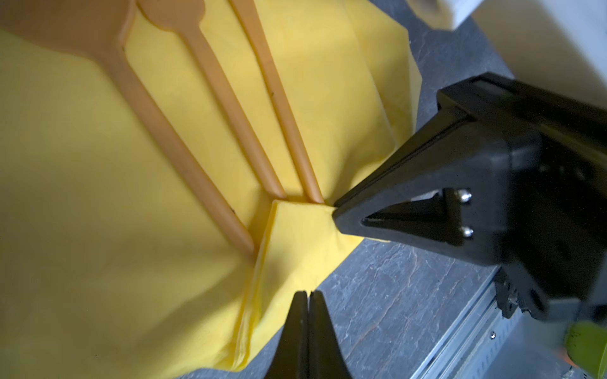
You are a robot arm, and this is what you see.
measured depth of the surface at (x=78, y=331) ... 81 mm
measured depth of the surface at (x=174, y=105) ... 87 mm
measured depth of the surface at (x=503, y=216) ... 84 mm
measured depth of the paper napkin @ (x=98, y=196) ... 80 mm
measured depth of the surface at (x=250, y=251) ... 107 mm
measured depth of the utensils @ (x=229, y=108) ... 94 mm
